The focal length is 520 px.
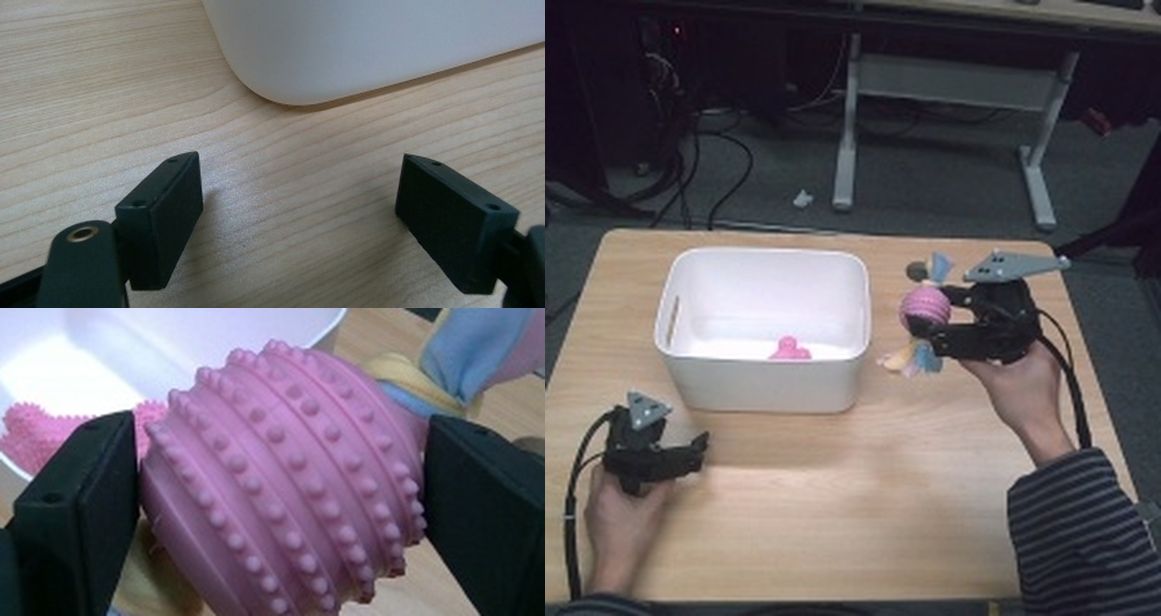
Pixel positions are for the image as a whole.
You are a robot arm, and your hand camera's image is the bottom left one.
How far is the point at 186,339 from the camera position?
0.387 m

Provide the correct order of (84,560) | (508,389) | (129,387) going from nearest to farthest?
1. (84,560)
2. (129,387)
3. (508,389)

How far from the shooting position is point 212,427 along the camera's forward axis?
8.6 centimetres

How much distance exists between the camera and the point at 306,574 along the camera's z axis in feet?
0.282

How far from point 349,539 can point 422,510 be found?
0.057ft

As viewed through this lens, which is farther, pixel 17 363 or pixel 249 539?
pixel 17 363

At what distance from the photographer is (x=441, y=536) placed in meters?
0.095

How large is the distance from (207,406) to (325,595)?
1.51 inches

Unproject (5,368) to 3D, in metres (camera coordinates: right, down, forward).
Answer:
(-0.212, -0.074, 0.390)

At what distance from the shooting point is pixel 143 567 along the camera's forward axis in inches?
3.79

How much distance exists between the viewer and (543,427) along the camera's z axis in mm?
405

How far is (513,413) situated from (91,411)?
0.324 metres

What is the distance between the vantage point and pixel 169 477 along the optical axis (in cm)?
9.0

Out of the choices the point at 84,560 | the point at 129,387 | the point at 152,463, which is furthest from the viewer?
the point at 129,387

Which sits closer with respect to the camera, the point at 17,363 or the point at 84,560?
the point at 84,560

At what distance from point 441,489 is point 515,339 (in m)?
0.031

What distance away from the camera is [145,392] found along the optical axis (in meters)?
0.390

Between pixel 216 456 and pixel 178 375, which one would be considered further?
pixel 178 375

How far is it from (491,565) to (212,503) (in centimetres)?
4.4

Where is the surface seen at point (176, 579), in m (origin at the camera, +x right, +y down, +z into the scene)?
(-0.018, 0.022, 0.098)

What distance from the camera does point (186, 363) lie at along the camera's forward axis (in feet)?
1.310

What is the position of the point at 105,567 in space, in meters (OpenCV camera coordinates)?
(-0.026, 0.016, 0.078)

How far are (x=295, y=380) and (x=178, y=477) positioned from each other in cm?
2.7
